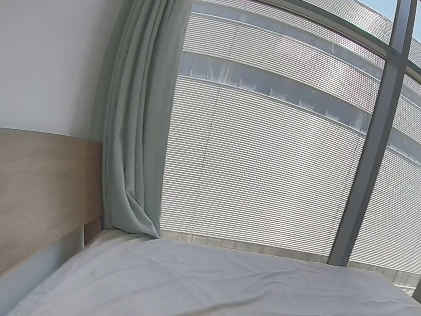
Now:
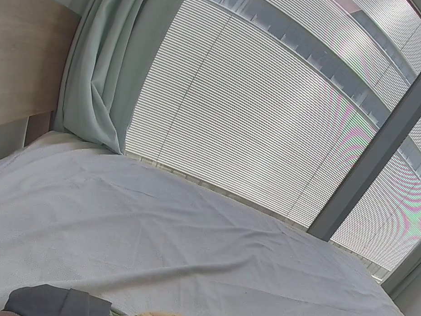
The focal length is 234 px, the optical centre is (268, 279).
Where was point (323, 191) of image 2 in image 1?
[329, 224]
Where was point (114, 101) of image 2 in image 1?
[145, 198]
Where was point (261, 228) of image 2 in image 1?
[278, 269]
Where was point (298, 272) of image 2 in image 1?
[310, 295]
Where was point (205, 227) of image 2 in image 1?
[230, 277]
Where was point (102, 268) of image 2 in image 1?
[161, 311]
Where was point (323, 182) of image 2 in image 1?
[326, 216]
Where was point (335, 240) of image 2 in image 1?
[355, 259]
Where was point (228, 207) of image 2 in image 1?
[249, 259]
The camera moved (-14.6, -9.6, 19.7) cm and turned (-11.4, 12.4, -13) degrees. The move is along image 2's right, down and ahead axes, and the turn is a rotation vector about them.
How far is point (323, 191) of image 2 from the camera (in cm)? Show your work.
In image 1: (329, 224)
Lens distortion: too large to triangulate
Estimated depth: about 142.9 cm
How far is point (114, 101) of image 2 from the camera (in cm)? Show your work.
In image 1: (145, 198)
Lens distortion: too large to triangulate
Estimated depth: about 67.0 cm
